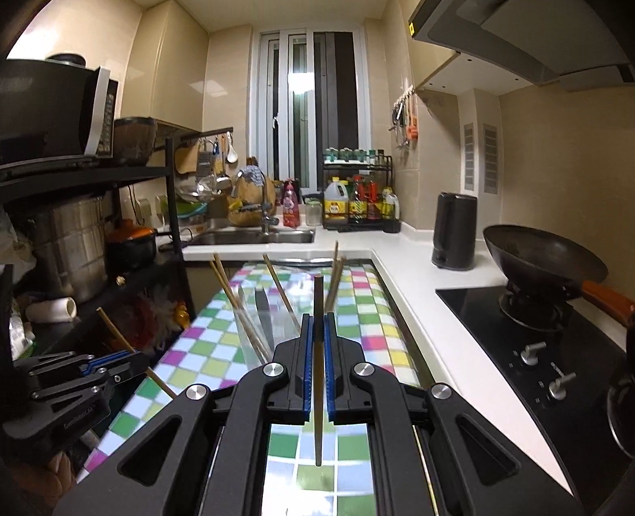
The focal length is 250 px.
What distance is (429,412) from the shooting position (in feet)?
0.198

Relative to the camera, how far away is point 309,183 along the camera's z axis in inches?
60.37

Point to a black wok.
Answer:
(544, 259)

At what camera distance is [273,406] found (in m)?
0.065

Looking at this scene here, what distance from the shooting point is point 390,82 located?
3.881ft

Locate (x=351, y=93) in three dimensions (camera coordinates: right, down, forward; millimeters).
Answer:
(218, -1050, 1331)

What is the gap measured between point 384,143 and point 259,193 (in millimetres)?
797

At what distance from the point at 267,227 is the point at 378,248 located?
2.214ft

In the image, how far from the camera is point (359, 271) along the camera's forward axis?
85.2 centimetres

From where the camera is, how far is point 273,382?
2.85 inches

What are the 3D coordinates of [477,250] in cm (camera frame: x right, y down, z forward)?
(68.7, -3.3, 91.0)

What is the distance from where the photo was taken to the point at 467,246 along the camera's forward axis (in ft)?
2.254

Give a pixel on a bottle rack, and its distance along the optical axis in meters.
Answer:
(358, 199), 1.299 meters

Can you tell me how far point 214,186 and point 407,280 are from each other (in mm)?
1233

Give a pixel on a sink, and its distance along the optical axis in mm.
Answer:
(253, 237), 1353 mm

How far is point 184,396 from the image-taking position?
0.060 m

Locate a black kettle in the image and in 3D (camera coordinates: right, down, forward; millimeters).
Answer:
[455,231], at (423, -82, 677)

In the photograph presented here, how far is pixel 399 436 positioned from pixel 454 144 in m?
1.172

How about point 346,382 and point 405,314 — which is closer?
point 346,382

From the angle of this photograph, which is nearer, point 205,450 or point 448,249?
point 205,450

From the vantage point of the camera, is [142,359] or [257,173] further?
[257,173]
